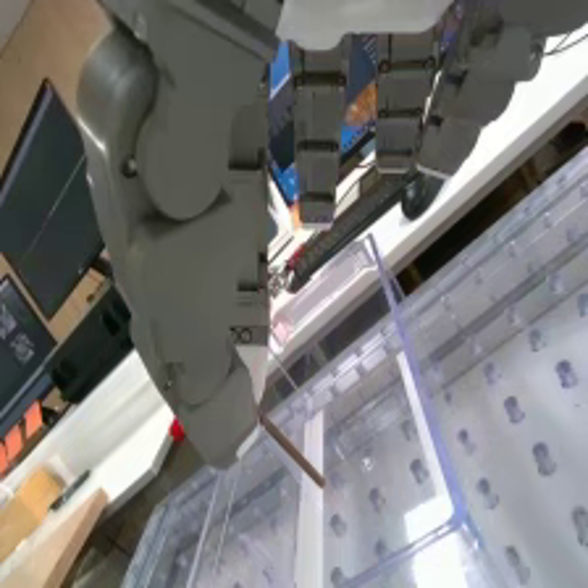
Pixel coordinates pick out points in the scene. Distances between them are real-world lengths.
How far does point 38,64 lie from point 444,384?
338.3cm

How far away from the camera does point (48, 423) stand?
4.272 feet

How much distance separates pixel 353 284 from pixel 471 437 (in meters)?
0.12

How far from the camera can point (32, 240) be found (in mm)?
1135

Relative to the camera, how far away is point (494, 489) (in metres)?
0.15

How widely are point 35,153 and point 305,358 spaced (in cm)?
110.7

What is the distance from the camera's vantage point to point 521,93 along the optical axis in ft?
2.00

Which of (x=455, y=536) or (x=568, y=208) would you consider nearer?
(x=455, y=536)

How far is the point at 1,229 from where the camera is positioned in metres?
1.17

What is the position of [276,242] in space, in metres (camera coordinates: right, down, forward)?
(-0.076, -0.136, 1.309)

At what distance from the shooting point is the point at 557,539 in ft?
0.40

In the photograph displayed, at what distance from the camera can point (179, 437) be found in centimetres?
68.1

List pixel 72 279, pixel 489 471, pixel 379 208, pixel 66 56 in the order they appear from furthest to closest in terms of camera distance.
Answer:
pixel 66 56, pixel 72 279, pixel 379 208, pixel 489 471

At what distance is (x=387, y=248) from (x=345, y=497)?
428mm

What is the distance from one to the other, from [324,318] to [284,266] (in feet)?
2.42

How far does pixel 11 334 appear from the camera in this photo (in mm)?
1241

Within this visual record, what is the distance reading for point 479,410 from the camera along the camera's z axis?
177 millimetres

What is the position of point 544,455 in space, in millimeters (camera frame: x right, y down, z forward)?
(98, 49, 141)

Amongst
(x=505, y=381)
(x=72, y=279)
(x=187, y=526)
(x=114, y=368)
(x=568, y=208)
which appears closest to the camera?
(x=505, y=381)

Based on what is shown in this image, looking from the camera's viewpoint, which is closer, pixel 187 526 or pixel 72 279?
pixel 187 526

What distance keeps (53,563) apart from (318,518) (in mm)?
664

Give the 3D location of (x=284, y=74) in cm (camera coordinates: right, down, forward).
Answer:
(-3.3, -41.6, 90.8)
